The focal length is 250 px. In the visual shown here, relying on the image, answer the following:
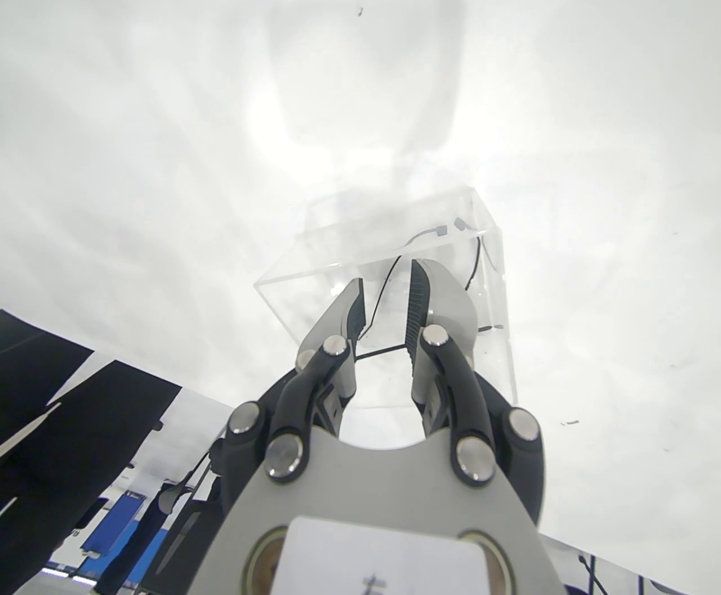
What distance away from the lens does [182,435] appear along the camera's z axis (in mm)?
2045

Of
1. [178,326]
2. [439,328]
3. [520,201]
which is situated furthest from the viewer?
[178,326]

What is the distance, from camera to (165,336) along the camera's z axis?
0.207 metres

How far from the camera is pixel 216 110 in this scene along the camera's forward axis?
0.107 metres

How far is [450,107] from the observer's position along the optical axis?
0.306 feet

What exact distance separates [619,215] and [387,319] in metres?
0.122

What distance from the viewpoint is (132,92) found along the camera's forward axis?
0.108 meters

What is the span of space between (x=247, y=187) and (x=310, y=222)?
0.113ft

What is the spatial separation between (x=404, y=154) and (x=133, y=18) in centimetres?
11.4

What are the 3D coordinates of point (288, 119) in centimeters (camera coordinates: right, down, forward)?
(-3.9, -6.6, 10.5)

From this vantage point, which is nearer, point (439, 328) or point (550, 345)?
point (439, 328)

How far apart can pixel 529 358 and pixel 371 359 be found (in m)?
0.105

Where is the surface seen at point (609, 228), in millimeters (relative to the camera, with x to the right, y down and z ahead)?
(98, -21, 108)

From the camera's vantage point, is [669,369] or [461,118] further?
[669,369]

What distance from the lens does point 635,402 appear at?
0.165 m

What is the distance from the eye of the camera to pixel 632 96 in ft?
0.274

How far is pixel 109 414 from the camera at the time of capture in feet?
1.621
